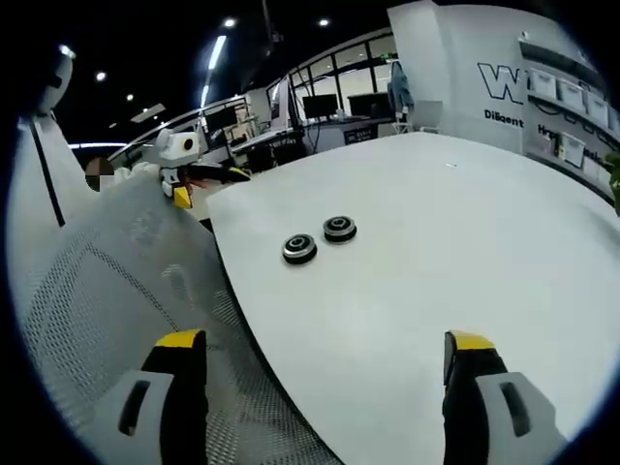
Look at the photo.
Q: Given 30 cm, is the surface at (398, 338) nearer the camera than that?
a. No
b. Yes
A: b
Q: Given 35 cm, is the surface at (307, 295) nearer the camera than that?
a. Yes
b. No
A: a
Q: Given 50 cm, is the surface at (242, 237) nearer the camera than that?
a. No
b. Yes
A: b
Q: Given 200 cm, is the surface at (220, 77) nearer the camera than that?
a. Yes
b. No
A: b
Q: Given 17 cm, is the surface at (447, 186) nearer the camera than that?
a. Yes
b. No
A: b
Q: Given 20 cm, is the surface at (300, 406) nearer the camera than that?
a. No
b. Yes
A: b
